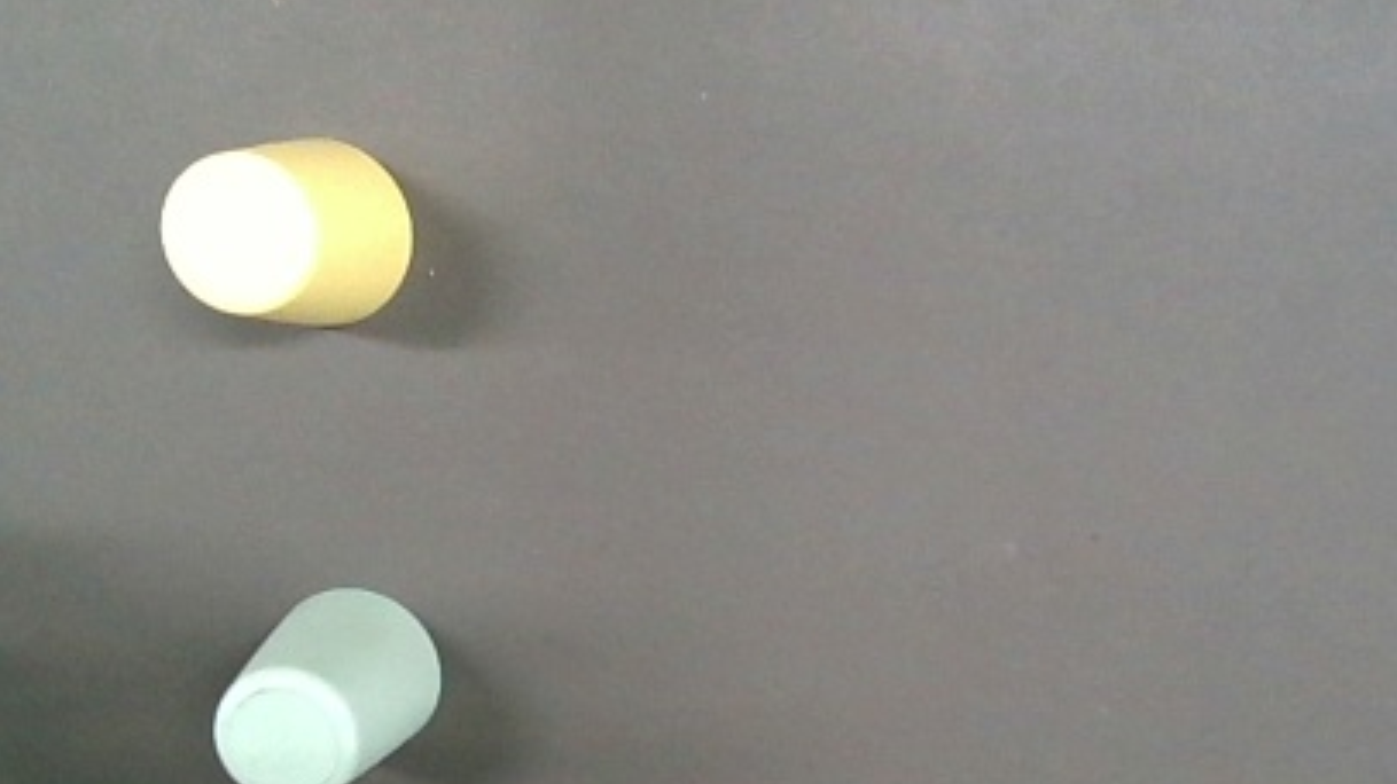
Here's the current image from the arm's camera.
The yellow cup — how wide is it in reality? 6.6 centimeters
